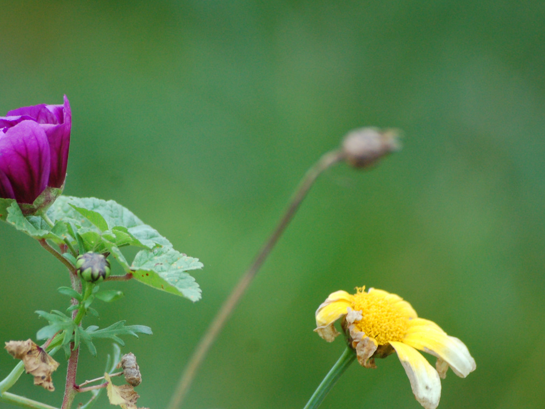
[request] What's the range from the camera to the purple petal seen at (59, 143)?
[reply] 27.0 centimetres
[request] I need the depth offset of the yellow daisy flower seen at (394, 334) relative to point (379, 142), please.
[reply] 9.0 centimetres
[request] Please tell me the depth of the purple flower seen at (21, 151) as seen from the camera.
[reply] 26.2 centimetres
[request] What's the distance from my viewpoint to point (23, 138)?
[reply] 26.0 centimetres
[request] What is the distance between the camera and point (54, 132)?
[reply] 26.5 centimetres
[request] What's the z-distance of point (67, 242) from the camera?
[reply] 27.1 centimetres
